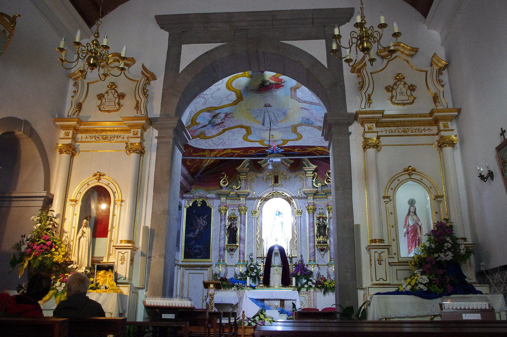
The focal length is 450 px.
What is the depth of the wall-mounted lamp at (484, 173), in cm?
642.6
